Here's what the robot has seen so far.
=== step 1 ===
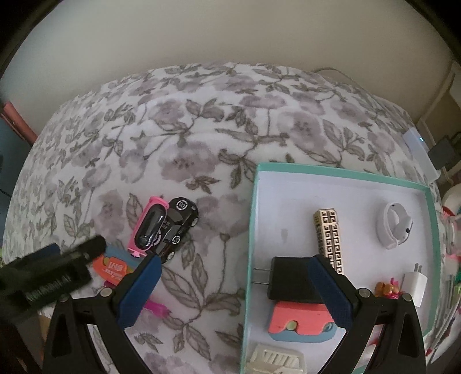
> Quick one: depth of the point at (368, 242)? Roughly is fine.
approx. 0.16 metres
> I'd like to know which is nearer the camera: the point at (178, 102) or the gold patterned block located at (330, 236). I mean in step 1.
the gold patterned block located at (330, 236)
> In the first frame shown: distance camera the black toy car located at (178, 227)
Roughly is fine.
approx. 0.16 metres
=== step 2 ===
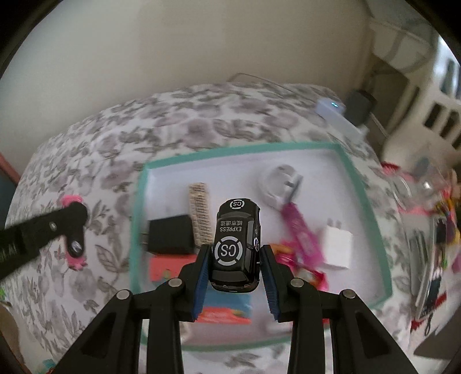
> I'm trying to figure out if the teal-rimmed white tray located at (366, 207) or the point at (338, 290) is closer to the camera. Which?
the point at (338, 290)
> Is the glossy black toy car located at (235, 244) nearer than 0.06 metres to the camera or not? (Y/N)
N
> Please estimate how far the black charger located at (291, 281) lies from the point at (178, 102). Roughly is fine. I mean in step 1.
approx. 0.30 metres
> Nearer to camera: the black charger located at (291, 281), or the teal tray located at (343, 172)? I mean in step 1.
the black charger
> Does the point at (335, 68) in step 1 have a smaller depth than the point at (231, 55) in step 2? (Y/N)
Y
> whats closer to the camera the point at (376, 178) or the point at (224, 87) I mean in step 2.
the point at (376, 178)
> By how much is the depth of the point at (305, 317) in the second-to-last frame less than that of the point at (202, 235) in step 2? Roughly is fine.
0.07 metres
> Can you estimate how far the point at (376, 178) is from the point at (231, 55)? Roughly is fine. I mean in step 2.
approx. 0.43 metres
